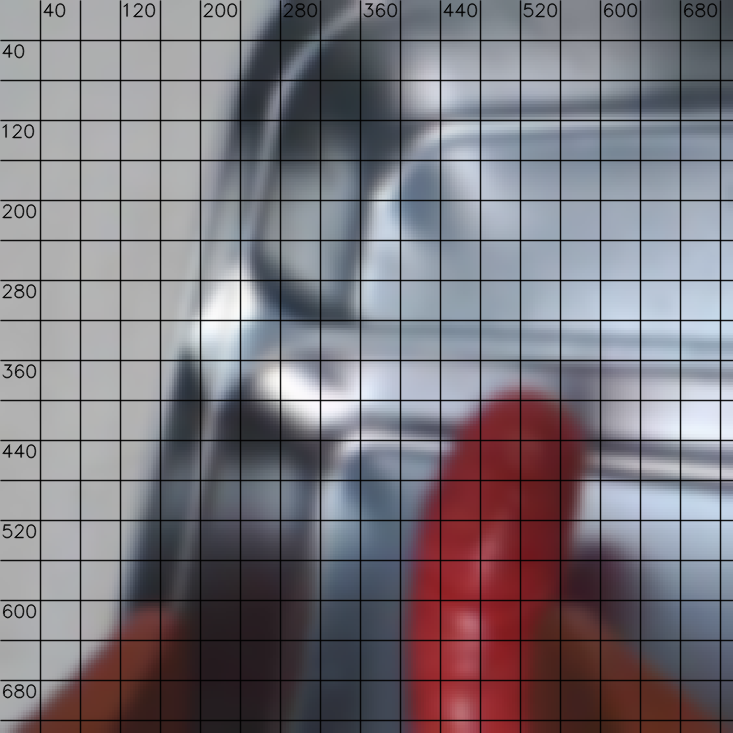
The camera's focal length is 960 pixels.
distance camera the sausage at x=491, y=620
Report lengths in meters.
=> 0.174 m
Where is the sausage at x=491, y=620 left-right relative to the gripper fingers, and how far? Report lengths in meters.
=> 0.024 m to the right
